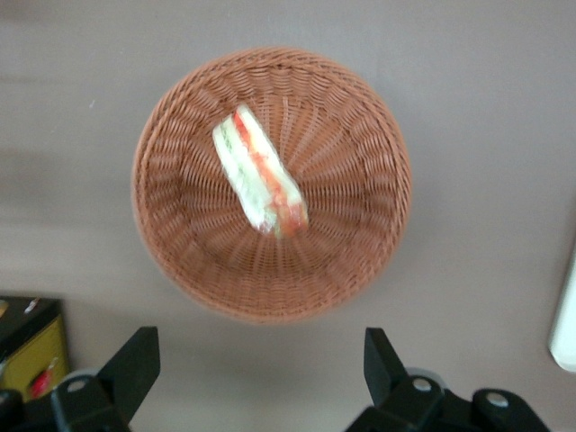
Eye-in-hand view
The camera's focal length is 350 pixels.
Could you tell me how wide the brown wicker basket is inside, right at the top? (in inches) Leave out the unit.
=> 10.9
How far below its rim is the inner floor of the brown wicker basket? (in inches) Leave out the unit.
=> 1.8
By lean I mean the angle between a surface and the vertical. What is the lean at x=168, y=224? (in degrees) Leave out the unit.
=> 27
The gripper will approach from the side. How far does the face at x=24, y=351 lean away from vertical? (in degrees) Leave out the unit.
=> 1
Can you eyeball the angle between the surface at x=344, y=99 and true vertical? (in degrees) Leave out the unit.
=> 33
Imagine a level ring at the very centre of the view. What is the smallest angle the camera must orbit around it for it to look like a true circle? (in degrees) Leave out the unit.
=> 15
